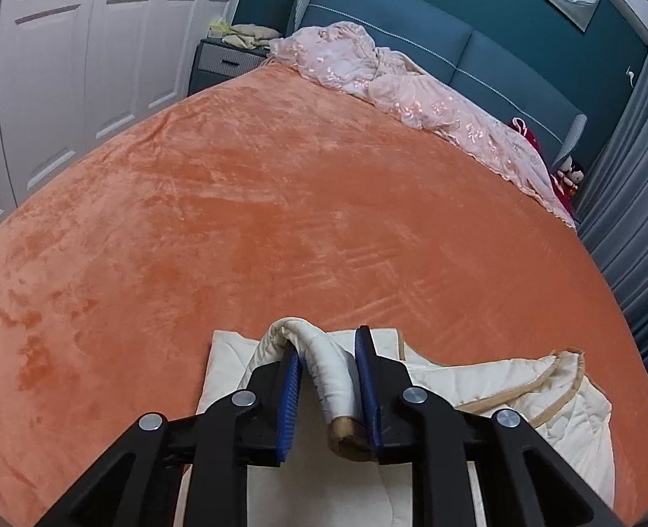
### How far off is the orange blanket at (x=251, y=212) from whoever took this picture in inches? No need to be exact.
17

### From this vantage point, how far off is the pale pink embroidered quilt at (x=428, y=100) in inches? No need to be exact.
46

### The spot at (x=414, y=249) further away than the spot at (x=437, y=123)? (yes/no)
No.

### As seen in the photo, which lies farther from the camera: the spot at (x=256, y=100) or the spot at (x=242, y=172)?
spot at (x=256, y=100)

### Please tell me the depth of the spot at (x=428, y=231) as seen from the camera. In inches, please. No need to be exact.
23

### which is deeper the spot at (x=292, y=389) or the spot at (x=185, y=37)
spot at (x=185, y=37)

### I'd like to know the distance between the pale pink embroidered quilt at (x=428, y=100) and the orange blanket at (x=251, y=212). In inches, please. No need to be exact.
44

